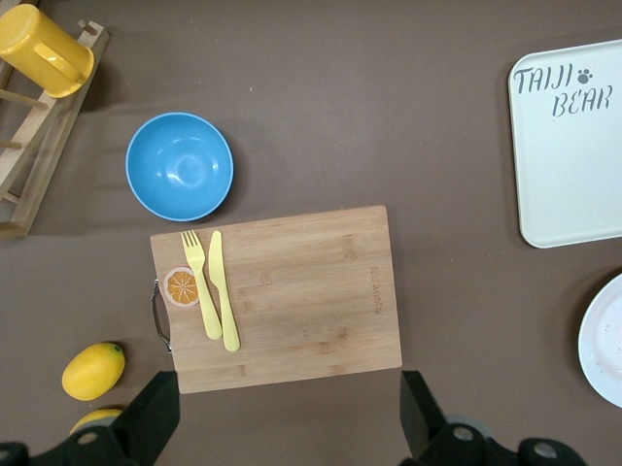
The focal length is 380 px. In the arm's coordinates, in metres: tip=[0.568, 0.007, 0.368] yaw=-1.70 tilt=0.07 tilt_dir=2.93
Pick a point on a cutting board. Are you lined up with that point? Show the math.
Cutting board: pixel (309, 277)
Spot straight below the gripper: (308, 241)
Offset right in the picture ≈ 0.001 m
Offset up in the picture ≈ -0.051 m
Picture right, in the arm's axes = (cos(yaw), sin(yaw)) = (cos(-1.70), sin(-1.70)) = (-0.129, -0.992)
Picture up, in the arm's axes = (-sin(yaw), cos(yaw)) = (0.992, -0.129)
Move = offset right × picture right + offset up × picture up = 0.001 × (-0.129, -0.992) + (-0.051) × (0.992, -0.129) = (-0.051, 0.006) m
New position = tip + move = (0.568, 0.007) + (-0.051, 0.006) = (0.517, 0.013) m
Distance to move = √((-0.051)² + 0.006²) = 0.051 m
Lined up (within 0.02 m)? 0.051 ≥ 0.02, so no
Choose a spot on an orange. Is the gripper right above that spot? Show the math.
Orange: pixel (180, 285)
Spot straight below the gripper: (308, 241)
Offset right in the picture ≈ -0.180 m
Offset up in the picture ≈ -0.059 m
Picture right, in the arm's axes = (cos(yaw), sin(yaw)) = (cos(-1.70), sin(-1.70)) = (-0.129, -0.992)
Picture up, in the arm's axes = (-sin(yaw), cos(yaw)) = (0.992, -0.129)
Move = offset right × picture right + offset up × picture up = -0.180 × (-0.129, -0.992) + (-0.059) × (0.992, -0.129) = (-0.035, 0.186) m
New position = tip + move = (0.568, 0.007) + (-0.035, 0.186) = (0.533, 0.193) m
Distance to move = √((-0.035)² + 0.186²) = 0.189 m
Lined up (within 0.02 m)? 0.189 ≥ 0.02, so no
